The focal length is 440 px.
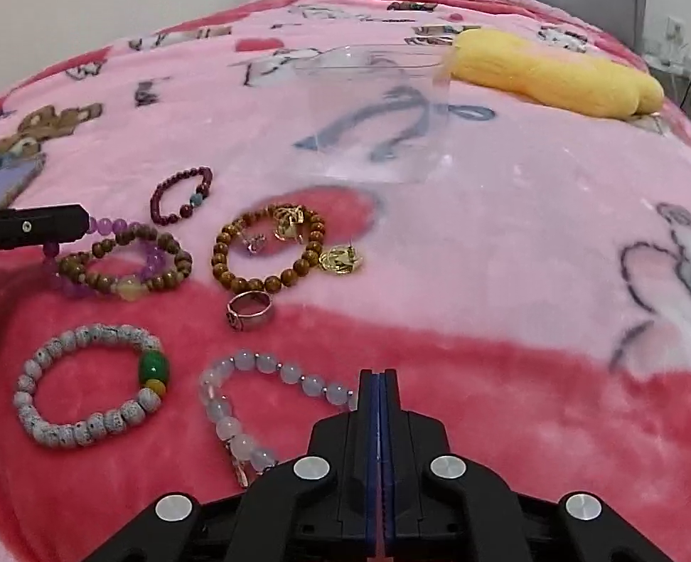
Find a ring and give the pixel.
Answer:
[249, 311]

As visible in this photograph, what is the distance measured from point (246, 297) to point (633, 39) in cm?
185.1

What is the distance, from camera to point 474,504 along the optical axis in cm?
6.8

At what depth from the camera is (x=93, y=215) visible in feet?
0.828

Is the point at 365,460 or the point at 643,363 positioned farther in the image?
the point at 643,363

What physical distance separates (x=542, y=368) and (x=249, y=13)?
130.7 centimetres

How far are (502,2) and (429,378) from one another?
5.290ft

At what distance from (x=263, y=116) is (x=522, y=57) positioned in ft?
1.067

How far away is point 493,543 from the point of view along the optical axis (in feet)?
0.190

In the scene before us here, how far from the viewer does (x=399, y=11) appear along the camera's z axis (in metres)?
1.220

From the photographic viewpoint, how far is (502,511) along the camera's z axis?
0.065m

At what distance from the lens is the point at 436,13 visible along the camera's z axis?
116.2cm

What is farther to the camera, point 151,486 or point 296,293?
point 296,293

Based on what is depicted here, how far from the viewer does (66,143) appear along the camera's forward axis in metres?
0.375

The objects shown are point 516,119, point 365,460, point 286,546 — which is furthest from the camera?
point 516,119

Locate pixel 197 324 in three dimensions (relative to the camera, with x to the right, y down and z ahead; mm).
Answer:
(-63, 18, 178)

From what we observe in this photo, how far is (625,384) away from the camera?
5.71 inches

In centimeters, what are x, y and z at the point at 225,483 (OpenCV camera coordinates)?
(-3.7, 6.0, 11.8)
